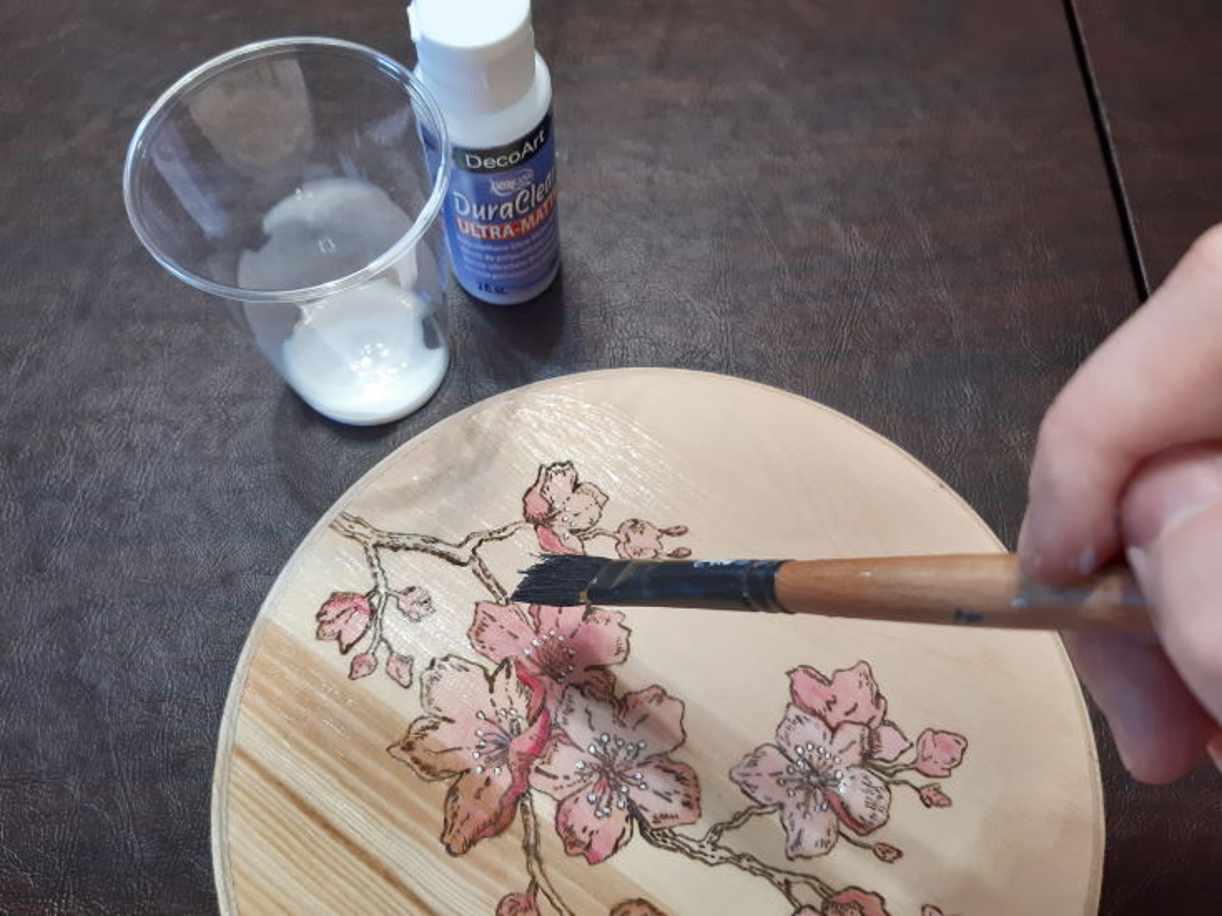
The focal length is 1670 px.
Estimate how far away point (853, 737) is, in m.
0.37
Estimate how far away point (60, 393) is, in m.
0.42
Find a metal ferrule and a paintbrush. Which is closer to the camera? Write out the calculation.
Metal ferrule: at (689, 584), depth ≈ 34.7 cm
Paintbrush: at (848, 589), depth ≈ 31.5 cm
Compare the depths: 31.5 < 34.7
Closer: paintbrush
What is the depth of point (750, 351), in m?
0.43
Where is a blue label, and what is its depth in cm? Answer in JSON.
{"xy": [504, 215], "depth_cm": 39.2}
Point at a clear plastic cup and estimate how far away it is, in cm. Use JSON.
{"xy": [306, 215], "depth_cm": 42.2}
